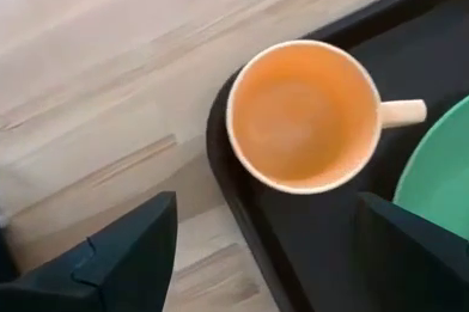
Suppose the cup at column 309, row 116 gets nudged to the right in the picture; would it end up more centred?
Options: no | yes
no
A gripper heading camera-left to come level with the cup at column 309, row 116 halts here. Which error is this, overshot or stopped short?
Options: stopped short | overshot
overshot
